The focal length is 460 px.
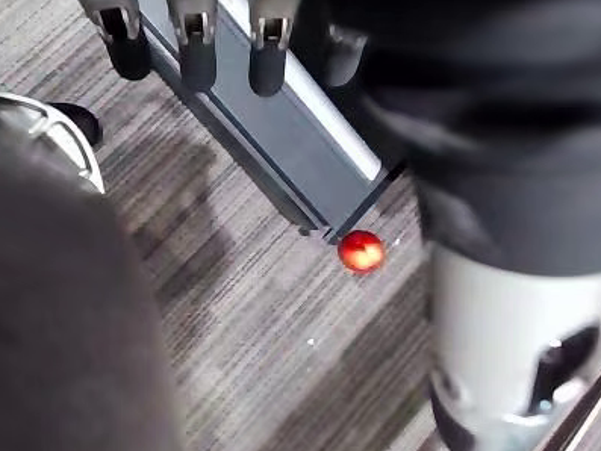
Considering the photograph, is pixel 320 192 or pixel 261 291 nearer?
pixel 320 192

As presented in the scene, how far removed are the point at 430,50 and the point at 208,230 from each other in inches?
22.52

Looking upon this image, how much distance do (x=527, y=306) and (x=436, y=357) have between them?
34 mm

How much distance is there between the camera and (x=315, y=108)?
0.481 m

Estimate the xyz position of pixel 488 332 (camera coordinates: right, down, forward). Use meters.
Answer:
(0.035, 0.020, 0.094)

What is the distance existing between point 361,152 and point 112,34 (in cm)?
39.4

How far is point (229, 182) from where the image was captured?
0.617 metres

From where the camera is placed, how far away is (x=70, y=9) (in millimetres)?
518

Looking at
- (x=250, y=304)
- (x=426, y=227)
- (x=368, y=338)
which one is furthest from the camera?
(x=368, y=338)

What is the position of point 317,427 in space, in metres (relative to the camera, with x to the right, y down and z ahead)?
(0.022, 0.299, 0.717)

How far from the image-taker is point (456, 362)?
0.107 meters

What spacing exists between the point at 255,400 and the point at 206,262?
21.5cm

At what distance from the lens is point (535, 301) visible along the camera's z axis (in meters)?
0.084

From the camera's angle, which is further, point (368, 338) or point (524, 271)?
point (368, 338)

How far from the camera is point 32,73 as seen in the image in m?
0.512

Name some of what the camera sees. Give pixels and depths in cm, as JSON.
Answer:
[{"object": "small red ball", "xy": [359, 253], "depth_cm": 63.2}]

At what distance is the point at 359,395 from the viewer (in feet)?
2.416

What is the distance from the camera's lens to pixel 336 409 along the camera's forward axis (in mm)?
725
